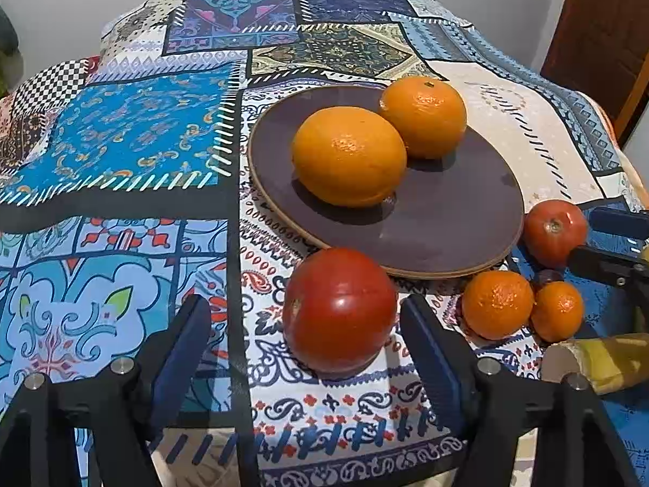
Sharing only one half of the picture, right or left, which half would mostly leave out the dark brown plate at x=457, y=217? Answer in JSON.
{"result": "left"}
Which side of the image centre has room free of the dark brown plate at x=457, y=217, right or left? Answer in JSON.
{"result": "left"}
